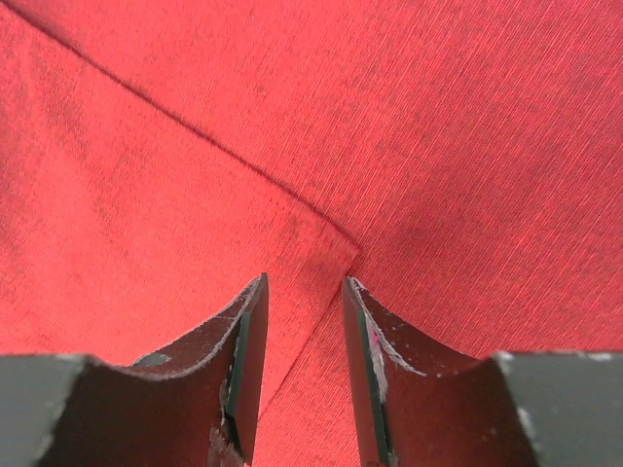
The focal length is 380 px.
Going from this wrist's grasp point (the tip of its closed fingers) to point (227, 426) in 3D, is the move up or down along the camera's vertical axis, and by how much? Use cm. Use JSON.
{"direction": "down", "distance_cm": 1.7}

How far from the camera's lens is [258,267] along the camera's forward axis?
0.18 m

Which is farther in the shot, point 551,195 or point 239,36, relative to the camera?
point 239,36

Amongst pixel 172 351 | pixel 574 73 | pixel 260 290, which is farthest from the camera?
pixel 574 73

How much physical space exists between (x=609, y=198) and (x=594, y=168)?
0.53 inches

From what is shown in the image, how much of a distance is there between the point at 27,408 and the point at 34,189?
223 mm

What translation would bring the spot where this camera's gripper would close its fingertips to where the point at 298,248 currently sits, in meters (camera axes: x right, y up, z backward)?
(-0.003, 0.014, -0.030)

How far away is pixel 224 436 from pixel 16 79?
0.771ft

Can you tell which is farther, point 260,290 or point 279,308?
point 279,308

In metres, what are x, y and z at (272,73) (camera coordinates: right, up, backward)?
(-0.018, 0.075, -0.177)

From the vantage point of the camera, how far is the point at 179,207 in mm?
191

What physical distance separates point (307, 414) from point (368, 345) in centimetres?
11.4

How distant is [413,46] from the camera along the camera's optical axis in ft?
0.54

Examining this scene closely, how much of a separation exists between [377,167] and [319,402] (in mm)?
113

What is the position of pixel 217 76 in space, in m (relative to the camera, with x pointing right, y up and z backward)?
(-0.045, 0.076, -0.183)

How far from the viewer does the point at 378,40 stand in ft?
0.55

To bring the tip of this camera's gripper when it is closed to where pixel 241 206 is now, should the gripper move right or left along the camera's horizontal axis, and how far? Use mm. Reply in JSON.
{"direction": "left", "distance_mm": 31}

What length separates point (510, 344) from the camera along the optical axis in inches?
6.35

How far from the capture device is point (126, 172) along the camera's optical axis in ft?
0.64

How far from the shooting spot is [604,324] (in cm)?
15.3

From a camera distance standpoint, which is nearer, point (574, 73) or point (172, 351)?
point (172, 351)

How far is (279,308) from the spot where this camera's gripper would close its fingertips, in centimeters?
3.8

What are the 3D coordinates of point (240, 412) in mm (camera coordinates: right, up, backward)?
(-16, -41, -88)

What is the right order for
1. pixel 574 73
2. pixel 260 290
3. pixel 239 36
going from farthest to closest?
1. pixel 239 36
2. pixel 574 73
3. pixel 260 290

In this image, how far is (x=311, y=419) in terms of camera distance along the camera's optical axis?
18.2 cm

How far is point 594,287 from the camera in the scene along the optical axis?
153mm

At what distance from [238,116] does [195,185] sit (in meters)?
0.04
